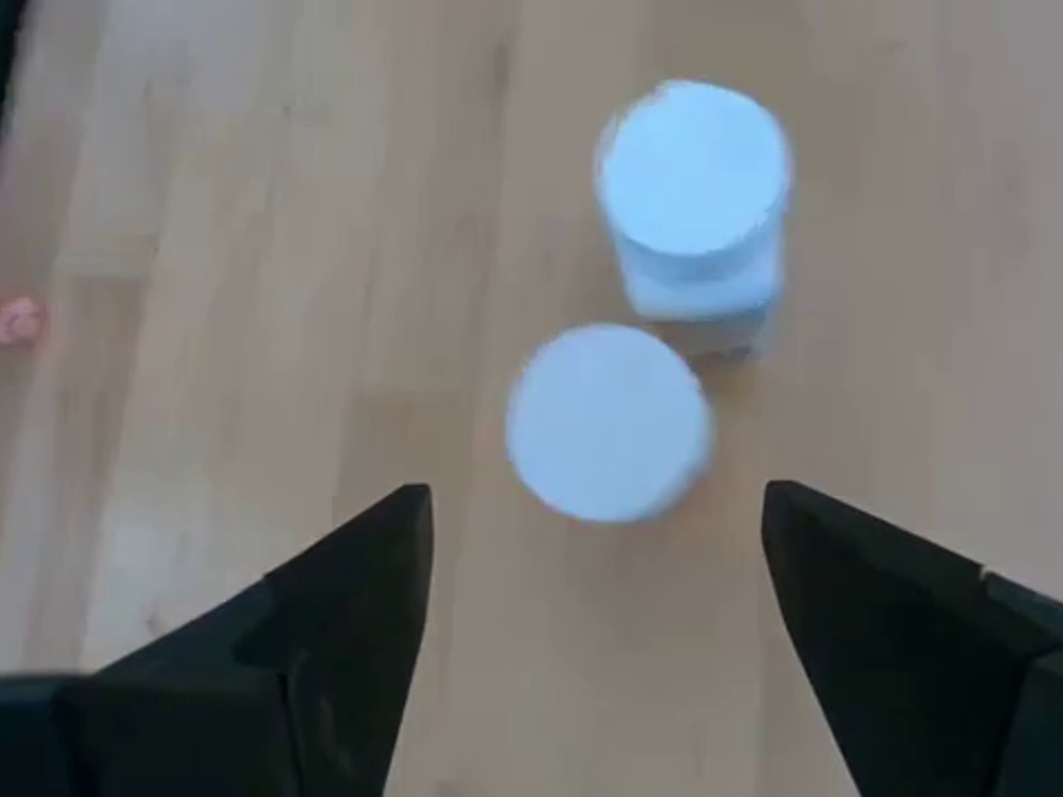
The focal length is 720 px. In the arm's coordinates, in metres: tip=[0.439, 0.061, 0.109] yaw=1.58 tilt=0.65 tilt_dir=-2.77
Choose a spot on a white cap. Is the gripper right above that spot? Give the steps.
White cap: pixel (612, 417)
Spot straight below the gripper: (679, 546)
Gap right in the image ~ -0.008 m
Gap up in the image ~ 0.026 m
Image right, in the arm's axes = (cos(yaw), sin(yaw)) = (cos(1.58), sin(1.58)) = (-0.009, 1.000)
Image up, in the arm's axes = (-sin(yaw), cos(yaw)) = (-1.000, -0.009)
Move = gap right * image right + gap up * image up = -0.008 * (-0.009, 1.000) + 0.026 * (-1.000, -0.009) = (-0.026, -0.008) m
Goal = tip + move = (0.439, 0.061) + (-0.026, -0.008) = (0.413, 0.053) m
Length of the move = sqrt((-0.026)**2 + (-0.008)**2) = 0.027 m
Lined up (within 0.02 m)? 0.027 >= 0.02, so no
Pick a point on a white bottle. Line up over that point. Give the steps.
White bottle: pixel (694, 153)
Spot straight below the gripper: (679, 546)
Gap right in the image ~ 0.014 m
Gap up in the image ~ 0.076 m
Image right, in the arm's axes = (cos(yaw), sin(yaw)) = (cos(1.58), sin(1.58)) = (-0.009, 1.000)
Image up, in the arm's axes = (-sin(yaw), cos(yaw)) = (-1.000, -0.009)
Move = gap right * image right + gap up * image up = 0.014 * (-0.009, 1.000) + 0.076 * (-1.000, -0.009) = (-0.076, 0.013) m
Goal = tip + move = (0.439, 0.061) + (-0.076, 0.013) = (0.363, 0.074) m
Length of the move = sqrt((-0.076)**2 + 0.013**2) = 0.077 m
Already lined up (within 0.02 m)? 0.077 >= 0.02, so no
